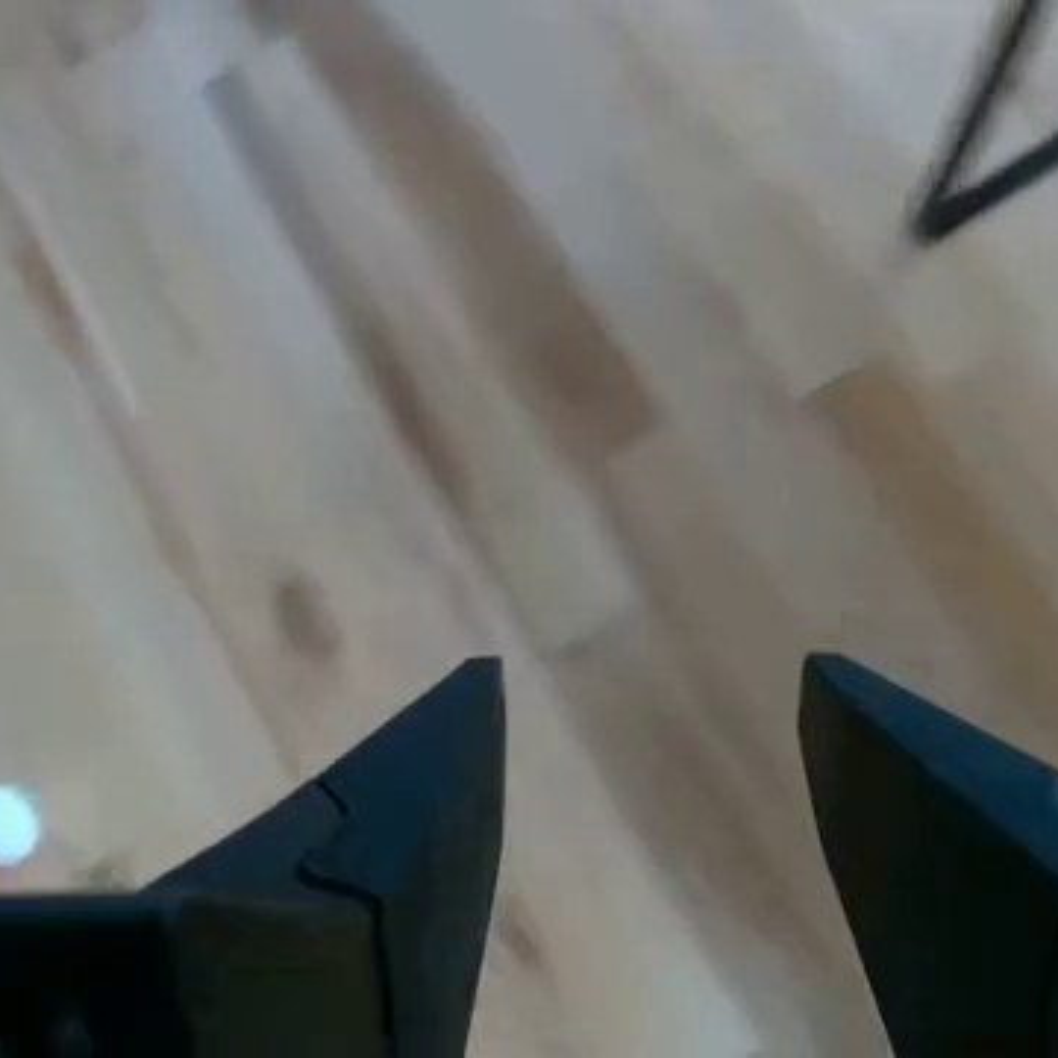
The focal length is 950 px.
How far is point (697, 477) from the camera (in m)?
0.343
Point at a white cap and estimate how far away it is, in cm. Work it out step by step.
Position in the image: (1, 824)
Edge pixels: (0, 786), (0, 865)
Apparent span = 865 - 786 = 79 px
Real span ≈ 2.7 cm
Depth = focal length * real span / apparent span = 950 * 2.7 / 79 = 32.5 cm
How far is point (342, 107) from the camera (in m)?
0.388
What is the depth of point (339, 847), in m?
0.064
